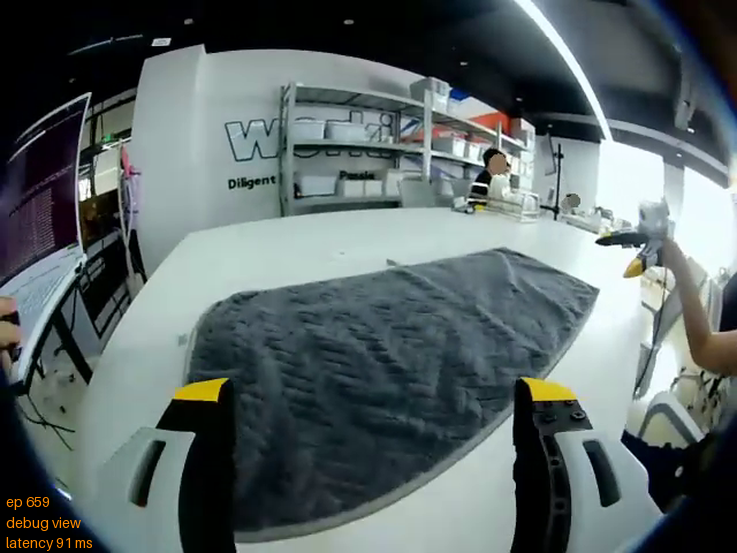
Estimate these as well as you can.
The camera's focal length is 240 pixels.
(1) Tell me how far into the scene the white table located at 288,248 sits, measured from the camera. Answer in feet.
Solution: 1.9
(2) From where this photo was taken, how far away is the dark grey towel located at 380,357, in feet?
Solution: 0.8
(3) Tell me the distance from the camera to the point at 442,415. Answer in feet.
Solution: 0.6
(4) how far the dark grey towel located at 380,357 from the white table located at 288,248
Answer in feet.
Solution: 1.5
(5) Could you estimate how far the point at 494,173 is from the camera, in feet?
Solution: 6.5
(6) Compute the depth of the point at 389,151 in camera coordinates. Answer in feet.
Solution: 9.5
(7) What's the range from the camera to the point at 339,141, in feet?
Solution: 6.7
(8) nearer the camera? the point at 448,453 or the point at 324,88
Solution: point at 448,453
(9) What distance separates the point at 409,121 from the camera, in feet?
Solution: 9.4
